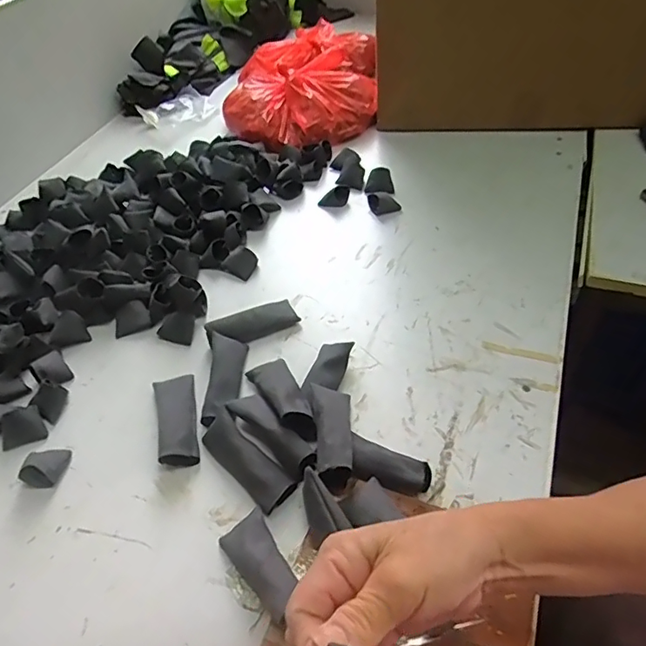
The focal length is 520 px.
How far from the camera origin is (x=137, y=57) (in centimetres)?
99.8

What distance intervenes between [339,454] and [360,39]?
0.886 metres

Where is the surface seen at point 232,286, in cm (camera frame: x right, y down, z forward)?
(-11.6, -4.7, 66.5)

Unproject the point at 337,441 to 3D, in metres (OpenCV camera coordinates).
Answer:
(0.012, 0.103, 0.447)

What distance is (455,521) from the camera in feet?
0.888

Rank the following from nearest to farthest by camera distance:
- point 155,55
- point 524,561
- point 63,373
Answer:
1. point 524,561
2. point 63,373
3. point 155,55

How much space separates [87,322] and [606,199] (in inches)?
27.95

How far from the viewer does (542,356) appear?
1.788ft

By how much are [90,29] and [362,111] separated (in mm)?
523

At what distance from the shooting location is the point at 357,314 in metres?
0.607

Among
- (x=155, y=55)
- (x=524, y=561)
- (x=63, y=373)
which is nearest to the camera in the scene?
(x=524, y=561)

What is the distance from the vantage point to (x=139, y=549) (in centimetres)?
44.4

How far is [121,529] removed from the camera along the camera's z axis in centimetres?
45.8

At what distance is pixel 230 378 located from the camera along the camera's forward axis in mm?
537

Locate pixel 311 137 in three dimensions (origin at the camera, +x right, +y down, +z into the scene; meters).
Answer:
(-0.019, -0.306, 0.851)

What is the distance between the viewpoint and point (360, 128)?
2.902 ft

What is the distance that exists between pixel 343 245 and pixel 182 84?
58.1cm

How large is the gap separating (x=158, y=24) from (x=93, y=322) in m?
0.751

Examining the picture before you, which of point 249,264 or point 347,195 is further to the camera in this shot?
point 347,195

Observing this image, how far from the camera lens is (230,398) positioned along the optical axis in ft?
1.706

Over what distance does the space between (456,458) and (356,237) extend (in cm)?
34.4

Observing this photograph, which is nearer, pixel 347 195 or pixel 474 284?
pixel 474 284

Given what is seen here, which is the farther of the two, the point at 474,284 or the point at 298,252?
the point at 298,252
